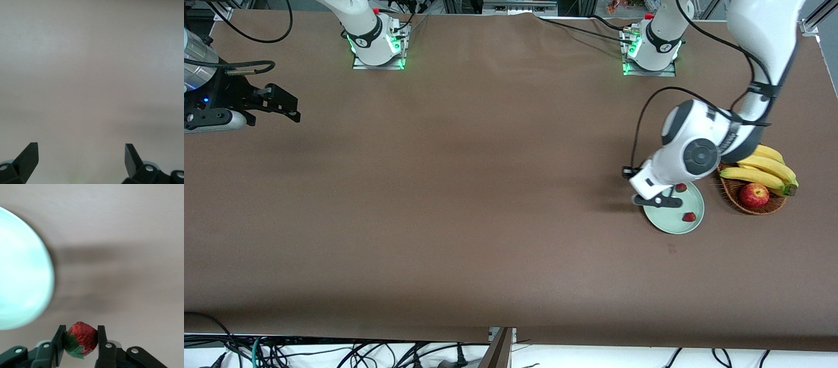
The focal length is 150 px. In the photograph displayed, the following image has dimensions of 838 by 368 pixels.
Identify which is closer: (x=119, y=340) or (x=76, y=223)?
(x=76, y=223)

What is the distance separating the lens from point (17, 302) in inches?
9.91

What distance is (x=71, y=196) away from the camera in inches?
8.27

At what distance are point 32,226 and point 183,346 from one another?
1.168 ft

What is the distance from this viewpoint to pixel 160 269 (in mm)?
246

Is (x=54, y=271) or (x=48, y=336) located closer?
(x=54, y=271)

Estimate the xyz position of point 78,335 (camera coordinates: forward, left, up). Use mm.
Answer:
(135, 12, -55)

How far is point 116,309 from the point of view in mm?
268

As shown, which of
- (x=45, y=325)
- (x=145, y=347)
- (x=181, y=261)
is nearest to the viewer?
(x=181, y=261)

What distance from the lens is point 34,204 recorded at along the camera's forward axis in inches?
8.35

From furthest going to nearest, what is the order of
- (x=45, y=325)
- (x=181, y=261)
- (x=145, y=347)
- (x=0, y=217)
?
(x=145, y=347), (x=45, y=325), (x=181, y=261), (x=0, y=217)

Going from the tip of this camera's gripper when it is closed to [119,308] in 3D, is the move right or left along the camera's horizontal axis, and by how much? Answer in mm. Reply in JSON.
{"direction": "right", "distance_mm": 61}

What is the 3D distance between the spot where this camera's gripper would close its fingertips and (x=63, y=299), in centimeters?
10.5

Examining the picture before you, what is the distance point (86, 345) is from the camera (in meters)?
0.134

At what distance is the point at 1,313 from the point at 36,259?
11.9 cm

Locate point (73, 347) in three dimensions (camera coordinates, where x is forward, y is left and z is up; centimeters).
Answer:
(13.4, 1.7, -6.5)

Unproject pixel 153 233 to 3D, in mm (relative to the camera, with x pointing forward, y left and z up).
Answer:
(228, -94, 66)

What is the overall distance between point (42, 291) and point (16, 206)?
13.2 cm

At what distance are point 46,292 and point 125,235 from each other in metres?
0.156

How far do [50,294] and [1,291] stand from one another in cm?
8.3

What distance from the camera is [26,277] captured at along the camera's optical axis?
239 mm

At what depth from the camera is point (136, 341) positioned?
0.955 feet

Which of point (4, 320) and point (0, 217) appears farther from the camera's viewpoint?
point (4, 320)

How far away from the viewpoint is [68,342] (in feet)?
0.454

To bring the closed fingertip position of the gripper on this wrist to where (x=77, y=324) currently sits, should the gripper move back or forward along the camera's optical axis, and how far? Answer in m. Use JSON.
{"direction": "back", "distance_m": 0.018}

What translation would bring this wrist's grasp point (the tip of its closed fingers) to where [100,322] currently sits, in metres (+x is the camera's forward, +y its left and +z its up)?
(0.111, -0.027, -0.022)
